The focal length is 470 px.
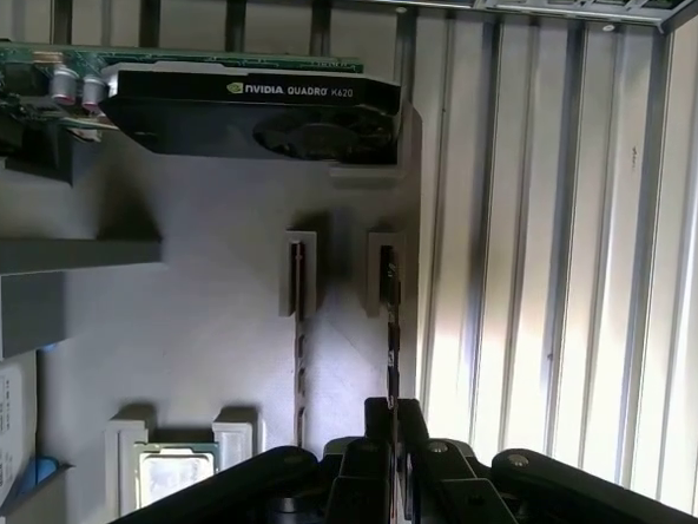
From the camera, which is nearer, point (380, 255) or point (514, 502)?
point (514, 502)

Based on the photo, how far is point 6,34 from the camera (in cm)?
21.4

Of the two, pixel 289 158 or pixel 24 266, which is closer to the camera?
pixel 24 266

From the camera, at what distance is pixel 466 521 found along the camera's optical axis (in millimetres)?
79

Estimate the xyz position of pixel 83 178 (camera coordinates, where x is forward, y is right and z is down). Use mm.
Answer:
(208, -118, -37)

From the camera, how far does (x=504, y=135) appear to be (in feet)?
0.695

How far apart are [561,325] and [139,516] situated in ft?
0.634

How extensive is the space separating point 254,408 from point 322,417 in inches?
1.24

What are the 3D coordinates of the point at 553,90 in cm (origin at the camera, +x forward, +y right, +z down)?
(21.1, 9.4, -7.9)

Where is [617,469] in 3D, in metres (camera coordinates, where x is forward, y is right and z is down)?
(0.221, 0.131, 0.101)

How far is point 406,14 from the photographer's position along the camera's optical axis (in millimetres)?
210

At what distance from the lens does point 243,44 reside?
0.694ft

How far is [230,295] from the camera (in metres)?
0.210

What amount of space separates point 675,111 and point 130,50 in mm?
228

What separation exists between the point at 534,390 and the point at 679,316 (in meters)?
0.078

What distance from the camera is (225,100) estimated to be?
13.4cm

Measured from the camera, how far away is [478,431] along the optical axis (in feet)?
0.719

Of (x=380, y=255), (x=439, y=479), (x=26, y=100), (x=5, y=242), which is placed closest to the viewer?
(x=439, y=479)

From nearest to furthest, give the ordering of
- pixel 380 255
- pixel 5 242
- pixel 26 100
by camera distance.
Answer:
pixel 5 242 → pixel 26 100 → pixel 380 255

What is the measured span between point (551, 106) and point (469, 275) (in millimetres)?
86

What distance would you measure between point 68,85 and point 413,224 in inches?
5.41

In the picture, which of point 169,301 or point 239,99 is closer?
point 239,99

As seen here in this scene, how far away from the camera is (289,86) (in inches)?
5.29
